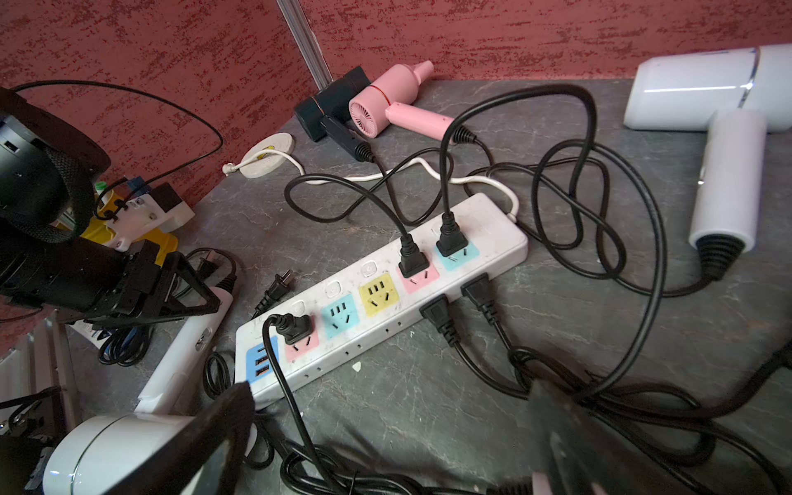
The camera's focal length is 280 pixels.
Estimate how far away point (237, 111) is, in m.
0.637
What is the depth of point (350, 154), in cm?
46.5
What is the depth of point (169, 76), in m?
0.530
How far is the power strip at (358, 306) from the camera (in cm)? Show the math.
Actual size ≈ 29.7 cm
Edges: (235, 377), (511, 221)
Apparent size = √((511 − 235)² + (377 − 221)²) = 317 px
Depth = focal length × actual size / apparent size = 280 × 29.7 / 317 = 26.2 cm
